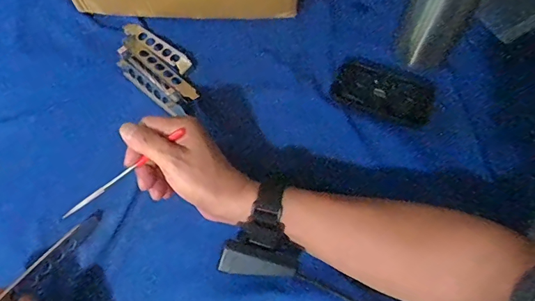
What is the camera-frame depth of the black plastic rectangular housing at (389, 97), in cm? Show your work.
Opposite edges: (333, 81), (433, 108)
Physical size parallel to the image plane ≈ 12.0 cm
Apparent size = √((433 − 333)² + (108 − 81)²) = 104 px
Focal length ≈ 420 px
Distance = focal length × physical size ÷ apparent size = 420 × 12.0 ÷ 104 = 48.5 cm
